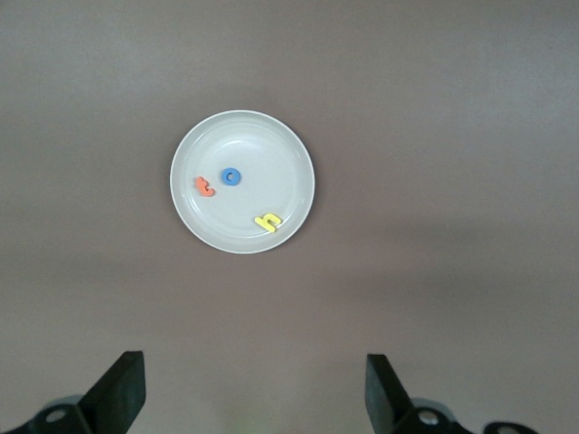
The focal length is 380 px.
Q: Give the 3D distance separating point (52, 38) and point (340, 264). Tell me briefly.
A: The distance from point (52, 38) to point (340, 264) is 50.7 cm.
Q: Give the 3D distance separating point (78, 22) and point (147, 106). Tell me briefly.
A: The distance from point (78, 22) to point (147, 106) is 13.6 cm.
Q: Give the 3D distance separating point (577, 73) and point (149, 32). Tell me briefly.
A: The distance from point (577, 73) to point (149, 32) is 57.2 cm.
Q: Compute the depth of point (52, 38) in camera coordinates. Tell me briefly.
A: Measured from the camera, point (52, 38) is 50.0 cm away.
